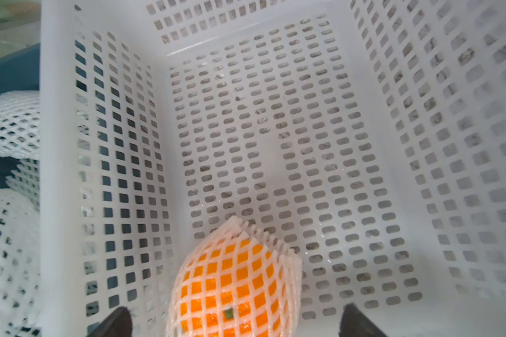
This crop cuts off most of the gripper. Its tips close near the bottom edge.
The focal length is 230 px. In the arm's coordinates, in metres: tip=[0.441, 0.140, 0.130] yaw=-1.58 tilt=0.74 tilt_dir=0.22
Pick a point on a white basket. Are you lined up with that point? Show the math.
White basket: at (358, 112)
Going straight down, the gripper lands at: (251, 299)
Gap right in the image ≈ 0.088 m
Gap up in the image ≈ 0.137 m
Image right, in the arm's axes = (cos(yaw), sin(yaw)) = (cos(-1.58), sin(-1.58)) = (-0.009, -1.000)
Image up, in the arm's axes = (-sin(yaw), cos(yaw)) = (1.000, -0.009)
Move = gap right × image right + gap up × image up = 0.088 × (-0.009, -1.000) + 0.137 × (1.000, -0.009) = (0.136, -0.089) m
New position = tip + move = (0.441, 0.140) + (0.136, -0.089) = (0.577, 0.051) m
Distance to move = √(0.136² + (-0.089)²) = 0.163 m
Lined up (within 0.02 m)? 0.163 ≥ 0.02, so no
